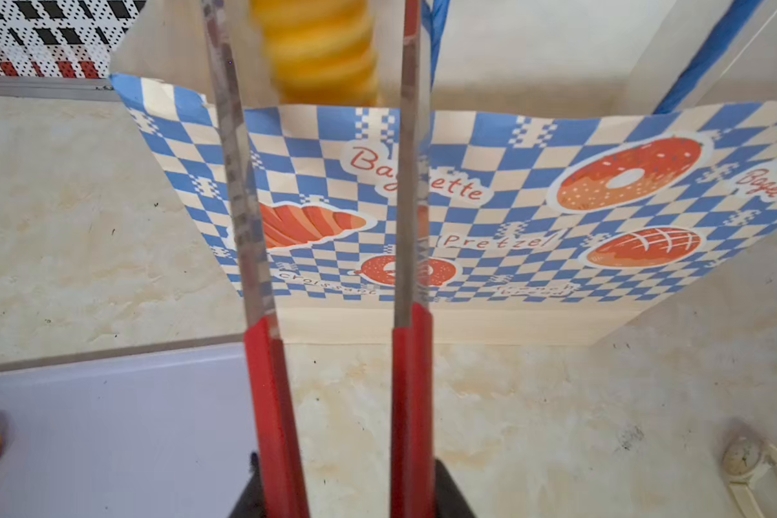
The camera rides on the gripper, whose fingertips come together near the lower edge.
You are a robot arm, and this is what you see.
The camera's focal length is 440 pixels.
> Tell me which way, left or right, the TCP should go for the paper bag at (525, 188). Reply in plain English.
Horizontally, the paper bag at (525, 188) is offset from the gripper to the right.
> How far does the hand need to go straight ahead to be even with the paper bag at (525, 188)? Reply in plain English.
The axial distance from the jaws to the paper bag at (525, 188) is 9.0 centimeters.
